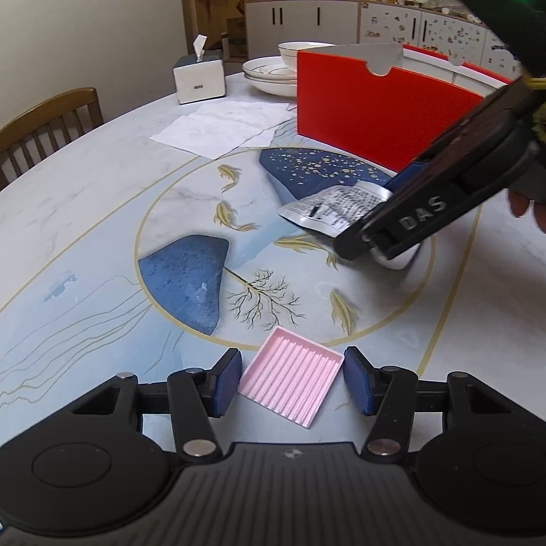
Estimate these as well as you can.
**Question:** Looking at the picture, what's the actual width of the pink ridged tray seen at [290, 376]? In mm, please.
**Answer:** 42

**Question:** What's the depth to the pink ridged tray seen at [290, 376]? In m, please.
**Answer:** 0.157

